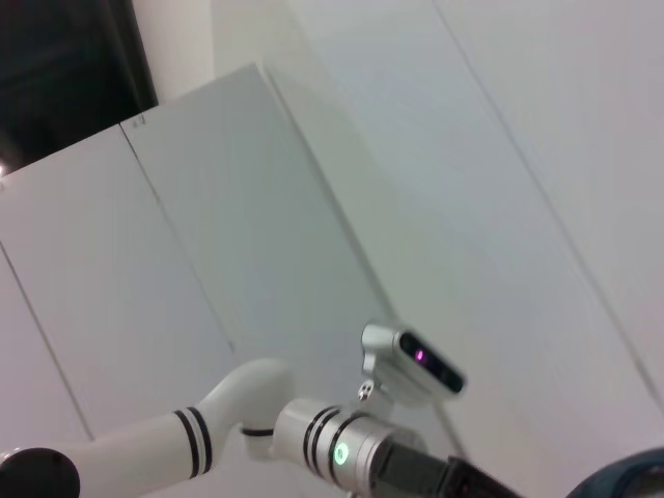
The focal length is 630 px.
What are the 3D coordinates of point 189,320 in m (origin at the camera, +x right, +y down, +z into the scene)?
(-0.327, 0.150, 1.379)

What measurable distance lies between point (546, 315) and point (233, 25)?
3.160ft

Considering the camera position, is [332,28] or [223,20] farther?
[223,20]

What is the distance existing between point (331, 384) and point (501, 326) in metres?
0.586

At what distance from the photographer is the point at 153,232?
1389mm

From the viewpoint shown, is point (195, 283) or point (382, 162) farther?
point (195, 283)

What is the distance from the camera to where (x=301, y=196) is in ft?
4.642

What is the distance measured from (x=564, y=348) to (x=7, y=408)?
1.128 metres

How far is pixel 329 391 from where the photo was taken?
138.3cm

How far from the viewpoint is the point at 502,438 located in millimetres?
1073

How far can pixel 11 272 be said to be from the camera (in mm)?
1358

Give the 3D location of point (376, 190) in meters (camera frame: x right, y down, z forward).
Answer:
(0.064, -0.106, 1.082)

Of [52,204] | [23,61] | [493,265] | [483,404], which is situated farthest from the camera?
[23,61]

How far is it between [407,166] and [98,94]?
3129 millimetres

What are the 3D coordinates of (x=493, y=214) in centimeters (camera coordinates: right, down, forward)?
(18.9, -4.6, 77.0)

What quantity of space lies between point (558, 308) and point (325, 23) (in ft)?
1.793

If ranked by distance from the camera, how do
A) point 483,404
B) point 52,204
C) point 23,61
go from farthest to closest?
point 23,61
point 52,204
point 483,404

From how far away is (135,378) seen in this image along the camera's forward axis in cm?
135.5

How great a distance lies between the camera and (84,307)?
4.454ft

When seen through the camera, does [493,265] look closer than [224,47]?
Yes

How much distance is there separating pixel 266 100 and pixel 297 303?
0.466 m

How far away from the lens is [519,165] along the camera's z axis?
0.677 metres

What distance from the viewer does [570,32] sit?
528mm
